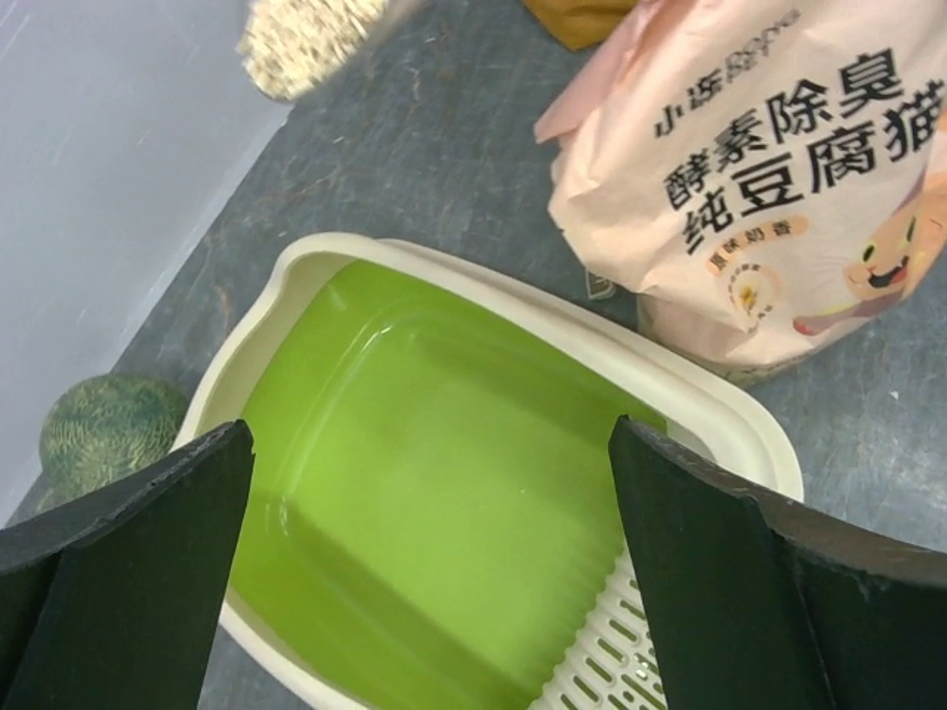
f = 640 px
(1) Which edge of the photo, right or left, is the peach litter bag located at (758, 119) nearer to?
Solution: right
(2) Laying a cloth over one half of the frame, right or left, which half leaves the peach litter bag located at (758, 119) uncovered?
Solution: left
